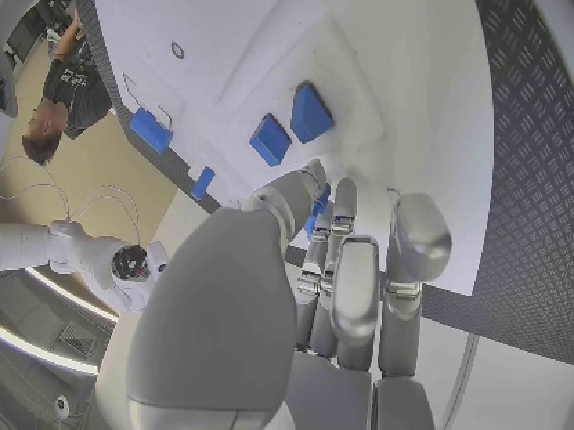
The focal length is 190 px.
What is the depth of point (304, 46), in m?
0.064
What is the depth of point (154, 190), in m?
1.406
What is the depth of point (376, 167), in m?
0.101
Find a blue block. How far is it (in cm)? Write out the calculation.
Pixel: (310, 119)
Edge pixels: (295, 94), (319, 135)
Span in the image = sqrt((319 - 295)**2 + (135 - 94)**2) = 48 px
Physical span ~ 2.0 cm
Depth = focal length * physical span / span in the image = 190 * 2.0 / 48 = 7.9 cm
